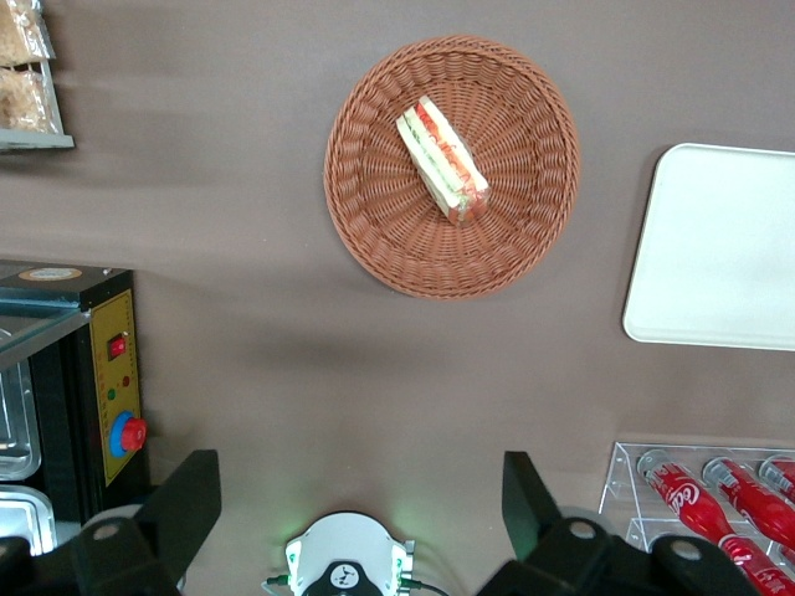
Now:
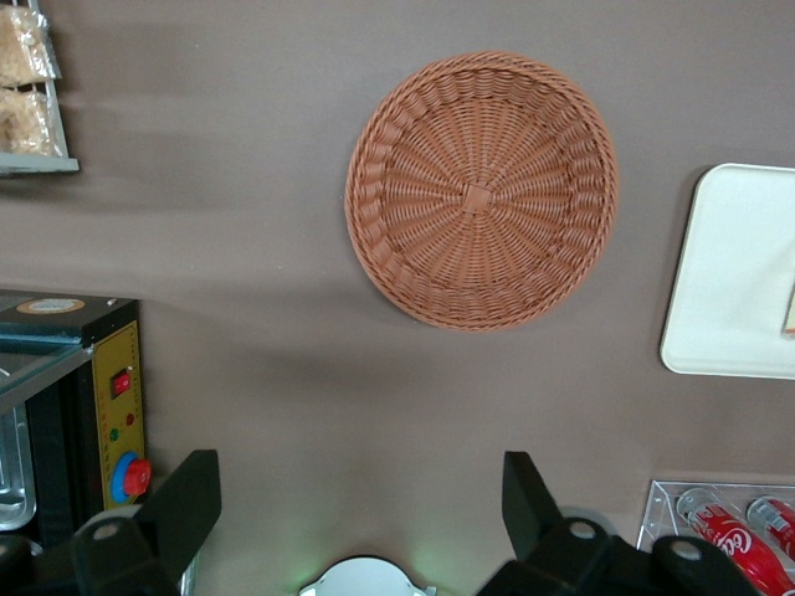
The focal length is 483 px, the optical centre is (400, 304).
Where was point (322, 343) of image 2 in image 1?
[305, 311]
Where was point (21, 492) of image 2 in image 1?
[27, 446]
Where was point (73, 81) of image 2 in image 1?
[67, 61]
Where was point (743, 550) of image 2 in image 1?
[691, 502]
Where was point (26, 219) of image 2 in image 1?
[25, 193]
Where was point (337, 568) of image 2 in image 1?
[321, 522]
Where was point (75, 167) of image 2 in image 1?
[70, 143]
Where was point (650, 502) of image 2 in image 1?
[613, 462]
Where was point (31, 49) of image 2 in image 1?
[26, 30]
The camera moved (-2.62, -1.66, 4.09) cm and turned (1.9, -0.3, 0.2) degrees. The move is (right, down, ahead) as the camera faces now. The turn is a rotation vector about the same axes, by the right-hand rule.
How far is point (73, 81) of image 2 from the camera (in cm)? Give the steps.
Same point in image 1: (67, 61)
Lens distortion: small
Without the rotation = (67, 61) rotated by (-1.9, 0.3, -0.2) degrees = (75, 83)
Parallax in x = 75 - 73 = 2 px, too small to triangulate
Depth ≈ 52.0 cm
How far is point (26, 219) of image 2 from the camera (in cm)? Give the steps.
Same point in image 1: (25, 193)
Lens distortion: small
Without the rotation = (25, 193) rotated by (-1.9, 0.3, -0.2) degrees = (31, 211)
Parallax in y = 211 - 219 = -8 px, too small to triangulate
Depth ≈ 55.3 cm
